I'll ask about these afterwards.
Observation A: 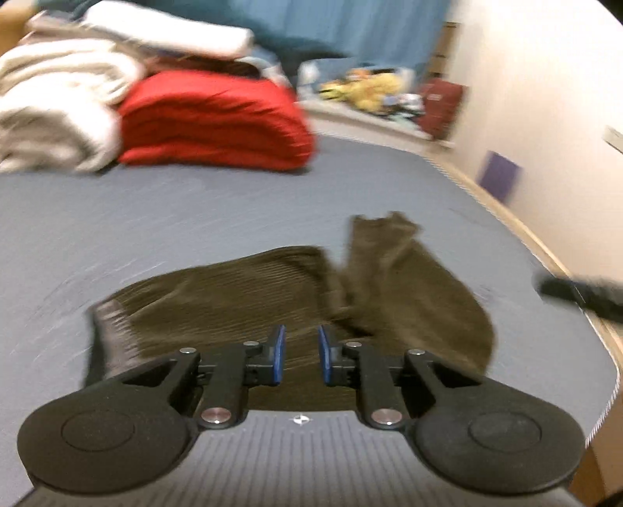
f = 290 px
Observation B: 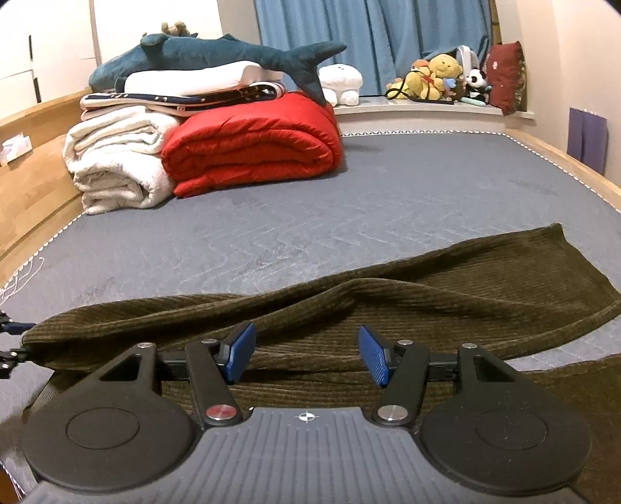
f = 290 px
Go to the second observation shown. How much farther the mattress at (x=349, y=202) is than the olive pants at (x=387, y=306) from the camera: 333 mm.
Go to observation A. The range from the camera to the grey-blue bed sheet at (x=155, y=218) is 546 mm.
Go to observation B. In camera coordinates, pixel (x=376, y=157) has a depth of 945 mm.
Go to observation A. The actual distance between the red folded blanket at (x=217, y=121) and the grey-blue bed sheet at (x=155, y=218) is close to 318 mm.
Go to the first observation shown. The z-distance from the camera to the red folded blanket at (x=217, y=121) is 674 mm.
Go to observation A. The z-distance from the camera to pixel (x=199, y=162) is 798 mm.
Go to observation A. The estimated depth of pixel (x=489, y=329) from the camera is 453 mm.
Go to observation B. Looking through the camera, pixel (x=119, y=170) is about 846 mm away.
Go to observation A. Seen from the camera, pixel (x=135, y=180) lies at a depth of 649 mm.
